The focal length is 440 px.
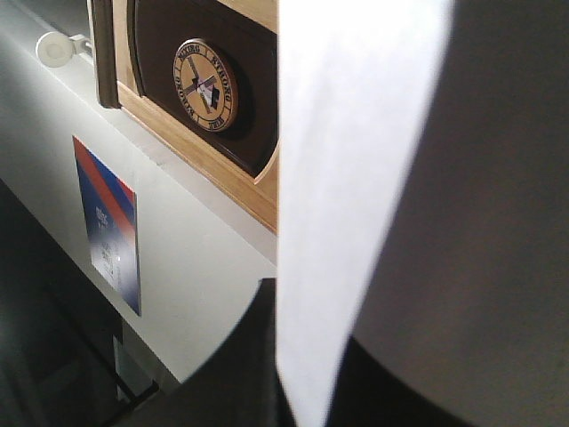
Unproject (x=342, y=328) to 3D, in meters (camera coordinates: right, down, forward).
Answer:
(0.013, 0.029, 0.099)

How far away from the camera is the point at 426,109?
28.6 cm

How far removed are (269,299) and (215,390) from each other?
0.117 feet

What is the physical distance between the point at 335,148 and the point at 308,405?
0.039 m

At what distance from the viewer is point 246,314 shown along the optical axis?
9.5 centimetres

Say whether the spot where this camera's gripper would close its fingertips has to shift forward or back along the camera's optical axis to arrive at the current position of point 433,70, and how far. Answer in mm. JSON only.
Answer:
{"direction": "forward", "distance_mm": 77}

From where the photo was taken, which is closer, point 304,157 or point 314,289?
point 304,157

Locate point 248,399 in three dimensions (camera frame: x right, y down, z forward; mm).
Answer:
(-5, 29, 65)

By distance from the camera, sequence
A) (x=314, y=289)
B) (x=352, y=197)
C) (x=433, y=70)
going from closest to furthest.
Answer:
(x=352, y=197) < (x=314, y=289) < (x=433, y=70)

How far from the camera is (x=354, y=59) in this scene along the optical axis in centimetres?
5.8

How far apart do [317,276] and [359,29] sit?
0.271 ft

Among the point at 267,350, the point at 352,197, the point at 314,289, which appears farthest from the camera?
the point at 314,289

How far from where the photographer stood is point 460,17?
249mm

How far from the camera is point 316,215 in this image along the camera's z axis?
68mm

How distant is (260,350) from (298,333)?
0.033ft

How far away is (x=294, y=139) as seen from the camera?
0.069m

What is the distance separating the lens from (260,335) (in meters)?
0.086

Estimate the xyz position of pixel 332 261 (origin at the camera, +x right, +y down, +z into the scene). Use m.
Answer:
(0.007, 0.010, 0.066)

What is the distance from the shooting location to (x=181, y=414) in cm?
6.1

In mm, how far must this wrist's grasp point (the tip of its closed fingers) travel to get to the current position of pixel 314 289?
10

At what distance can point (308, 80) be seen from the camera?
70 mm

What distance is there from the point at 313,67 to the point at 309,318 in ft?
0.173

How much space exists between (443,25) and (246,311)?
115mm

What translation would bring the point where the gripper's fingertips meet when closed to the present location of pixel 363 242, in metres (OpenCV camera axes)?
(0.014, -0.022, -0.045)

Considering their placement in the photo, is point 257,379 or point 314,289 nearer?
point 257,379

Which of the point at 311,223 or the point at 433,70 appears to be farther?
the point at 433,70
